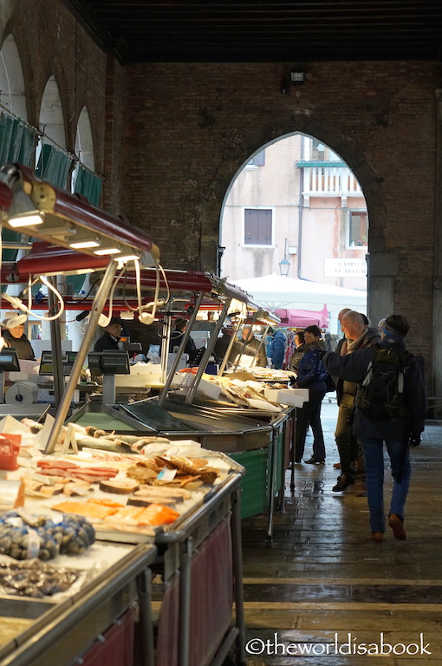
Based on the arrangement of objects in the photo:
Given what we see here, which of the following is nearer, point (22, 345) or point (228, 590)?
point (228, 590)

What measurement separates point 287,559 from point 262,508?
41 cm

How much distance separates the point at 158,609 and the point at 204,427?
2.66m

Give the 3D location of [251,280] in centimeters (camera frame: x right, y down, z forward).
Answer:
(62, -106, 1784)

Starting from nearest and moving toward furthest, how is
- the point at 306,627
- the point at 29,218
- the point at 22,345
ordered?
1. the point at 29,218
2. the point at 306,627
3. the point at 22,345

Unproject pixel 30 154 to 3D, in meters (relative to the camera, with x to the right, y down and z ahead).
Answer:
(-2.42, -2.27, 11.23)

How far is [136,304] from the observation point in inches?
310

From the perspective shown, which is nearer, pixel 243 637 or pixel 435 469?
pixel 243 637

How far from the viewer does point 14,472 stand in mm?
3346

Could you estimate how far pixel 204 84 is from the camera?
51.9 ft

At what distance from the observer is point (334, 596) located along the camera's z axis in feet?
15.8

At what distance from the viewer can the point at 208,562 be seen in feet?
10.7

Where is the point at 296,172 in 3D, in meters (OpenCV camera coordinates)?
(2.75, -5.83, 31.95)

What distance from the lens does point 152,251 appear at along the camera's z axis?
3.55m

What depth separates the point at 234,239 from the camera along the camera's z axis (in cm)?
3172

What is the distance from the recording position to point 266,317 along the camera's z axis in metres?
10.2

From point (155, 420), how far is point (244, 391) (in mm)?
2328

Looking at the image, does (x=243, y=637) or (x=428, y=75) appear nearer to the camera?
(x=243, y=637)

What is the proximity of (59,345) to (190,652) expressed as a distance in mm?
2108

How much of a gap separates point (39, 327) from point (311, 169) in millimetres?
17350

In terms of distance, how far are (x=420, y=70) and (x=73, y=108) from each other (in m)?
6.30

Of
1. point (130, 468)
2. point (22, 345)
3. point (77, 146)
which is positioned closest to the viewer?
point (130, 468)

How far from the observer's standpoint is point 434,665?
149 inches
